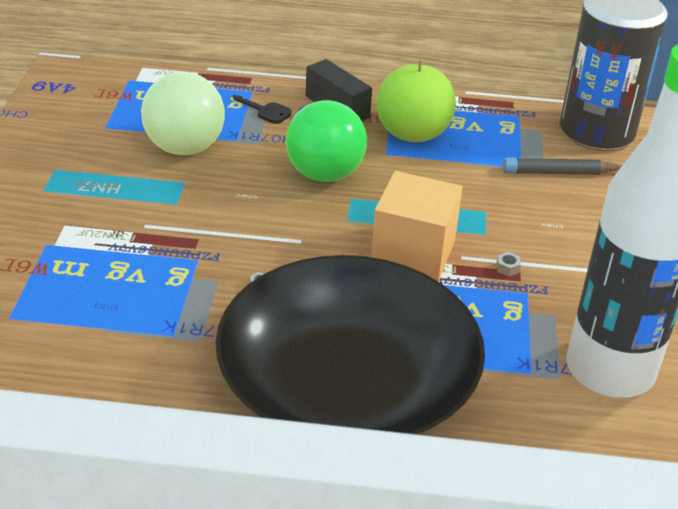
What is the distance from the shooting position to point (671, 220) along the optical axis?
1.985 feet

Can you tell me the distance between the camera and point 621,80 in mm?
868

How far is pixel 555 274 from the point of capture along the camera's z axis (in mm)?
787

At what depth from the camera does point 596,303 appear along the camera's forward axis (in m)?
0.663

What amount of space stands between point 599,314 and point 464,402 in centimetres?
10.3

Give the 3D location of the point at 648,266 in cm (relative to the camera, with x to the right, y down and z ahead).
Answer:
(18.0, 0.7, 62.5)

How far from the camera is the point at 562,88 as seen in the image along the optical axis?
2689 mm

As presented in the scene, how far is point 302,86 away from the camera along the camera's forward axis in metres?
0.977

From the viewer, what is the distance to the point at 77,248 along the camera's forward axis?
78.6cm

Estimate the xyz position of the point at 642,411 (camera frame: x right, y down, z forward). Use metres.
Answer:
(0.193, 0.100, 0.686)

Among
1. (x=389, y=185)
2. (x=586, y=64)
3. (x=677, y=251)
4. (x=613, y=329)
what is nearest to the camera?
(x=677, y=251)

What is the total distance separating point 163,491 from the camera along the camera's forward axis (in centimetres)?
30.0

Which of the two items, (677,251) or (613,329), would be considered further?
(613,329)

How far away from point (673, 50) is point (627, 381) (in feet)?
0.719

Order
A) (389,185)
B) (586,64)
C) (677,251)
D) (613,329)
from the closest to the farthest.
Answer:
(677,251), (613,329), (389,185), (586,64)

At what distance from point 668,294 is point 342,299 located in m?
0.217

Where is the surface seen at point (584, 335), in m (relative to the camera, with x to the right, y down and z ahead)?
(0.156, 0.051, 0.684)

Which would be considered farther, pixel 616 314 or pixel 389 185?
pixel 389 185

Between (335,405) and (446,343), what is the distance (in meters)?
0.087

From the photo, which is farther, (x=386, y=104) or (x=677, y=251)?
(x=386, y=104)

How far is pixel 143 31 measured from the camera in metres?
2.822

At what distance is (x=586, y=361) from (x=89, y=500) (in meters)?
0.448
